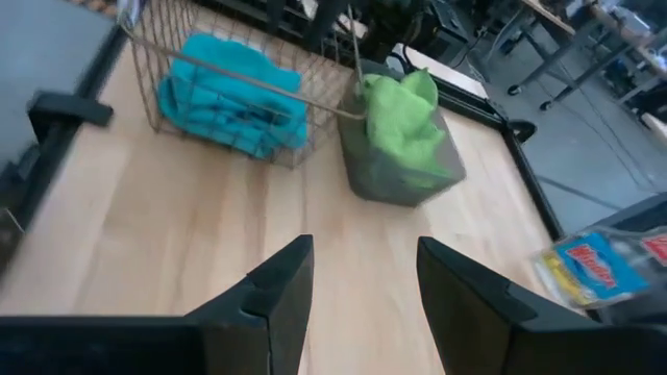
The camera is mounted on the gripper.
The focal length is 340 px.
The gap from the gripper tips to the bright green towel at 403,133 is around 13.6 inches.
Reaching the teal cloth at 216,105 means the fingers travel 5.2 inches to the left, 0.6 inches up and 10.0 inches forward.
